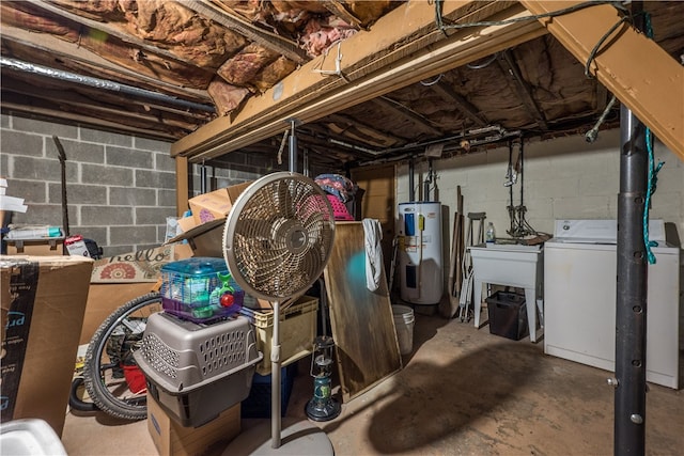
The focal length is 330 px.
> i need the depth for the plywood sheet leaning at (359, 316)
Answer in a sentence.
Along the camera's viewing axis, the plywood sheet leaning at (359, 316) is 2.12 m out.
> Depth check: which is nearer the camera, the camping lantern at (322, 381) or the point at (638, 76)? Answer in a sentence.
Between the camping lantern at (322, 381) and the point at (638, 76), the lens is nearest to the point at (638, 76).
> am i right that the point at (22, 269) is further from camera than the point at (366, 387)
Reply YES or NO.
NO
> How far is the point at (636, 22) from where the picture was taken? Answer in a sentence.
As far as I can tell, the point at (636, 22) is 0.96 m from the camera.
